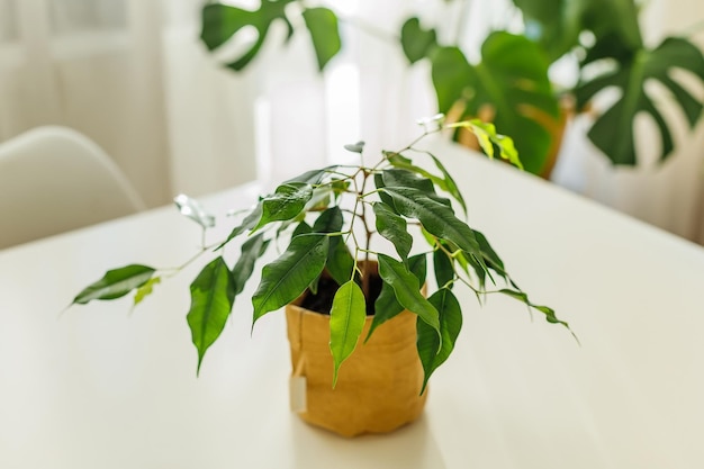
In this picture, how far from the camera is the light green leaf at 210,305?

1236 mm

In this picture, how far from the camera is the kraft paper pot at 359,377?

1260 mm

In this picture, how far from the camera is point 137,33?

2489 mm

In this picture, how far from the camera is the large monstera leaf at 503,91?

2176 mm

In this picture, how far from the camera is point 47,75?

2428 mm

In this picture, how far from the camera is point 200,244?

1674 mm

